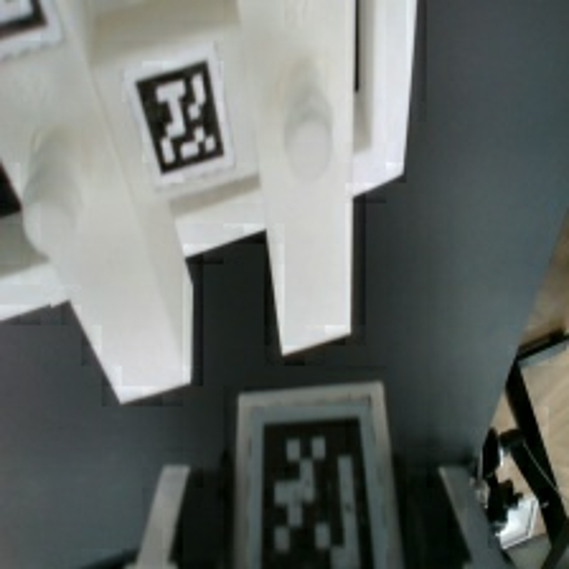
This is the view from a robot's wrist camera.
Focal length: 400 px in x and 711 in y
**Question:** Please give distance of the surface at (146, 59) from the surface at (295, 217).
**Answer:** 0.058m

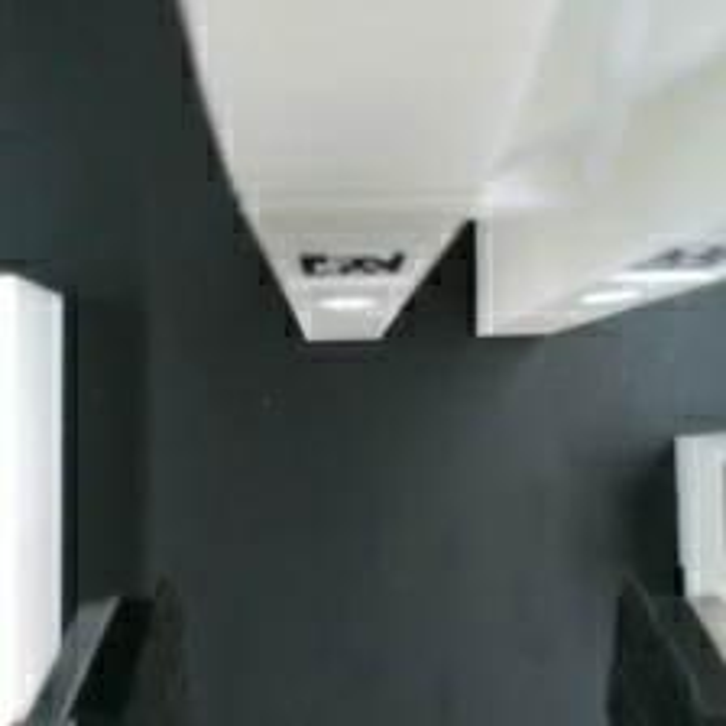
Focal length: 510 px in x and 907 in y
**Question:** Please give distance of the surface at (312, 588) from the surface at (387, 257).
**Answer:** 0.129m

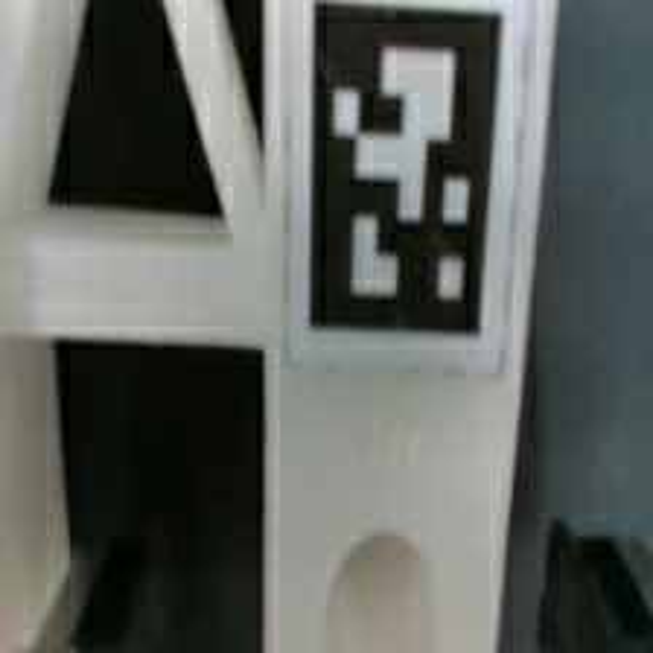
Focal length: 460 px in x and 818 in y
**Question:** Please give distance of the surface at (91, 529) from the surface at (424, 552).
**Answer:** 0.065m

